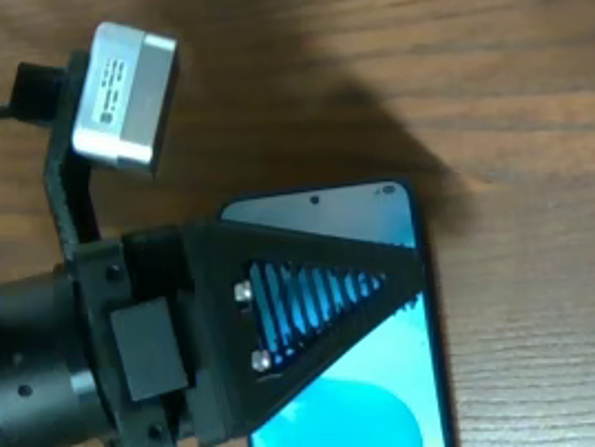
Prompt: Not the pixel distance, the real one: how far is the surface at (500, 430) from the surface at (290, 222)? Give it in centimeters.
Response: 11.6cm or so.

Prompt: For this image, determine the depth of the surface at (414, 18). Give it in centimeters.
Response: About 29.1cm.

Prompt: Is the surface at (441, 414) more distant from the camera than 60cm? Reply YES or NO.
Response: NO

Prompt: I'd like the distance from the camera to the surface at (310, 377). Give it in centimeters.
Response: Somewhere near 22.3cm.

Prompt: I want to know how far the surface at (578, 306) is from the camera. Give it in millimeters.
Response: That's 255mm.

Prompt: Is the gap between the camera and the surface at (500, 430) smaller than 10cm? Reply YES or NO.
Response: NO

